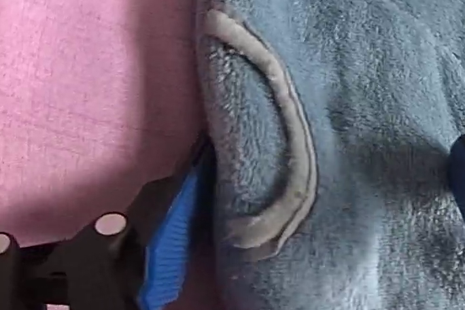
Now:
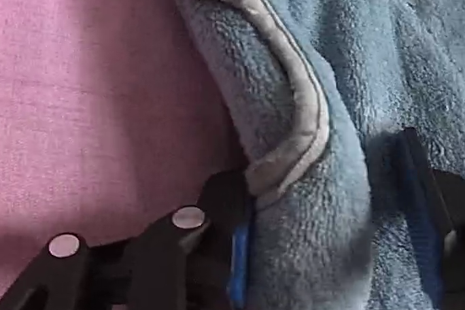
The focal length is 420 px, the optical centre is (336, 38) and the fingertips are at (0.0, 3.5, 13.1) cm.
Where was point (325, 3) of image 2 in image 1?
[377, 51]
